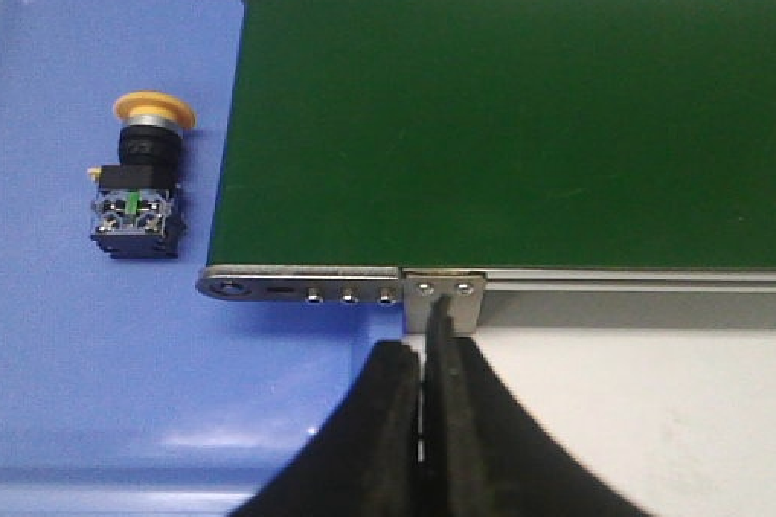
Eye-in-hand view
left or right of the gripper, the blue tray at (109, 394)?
left

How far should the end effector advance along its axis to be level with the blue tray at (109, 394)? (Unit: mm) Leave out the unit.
180

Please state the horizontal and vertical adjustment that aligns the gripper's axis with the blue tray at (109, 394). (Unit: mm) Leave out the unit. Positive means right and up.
(-131, -111)

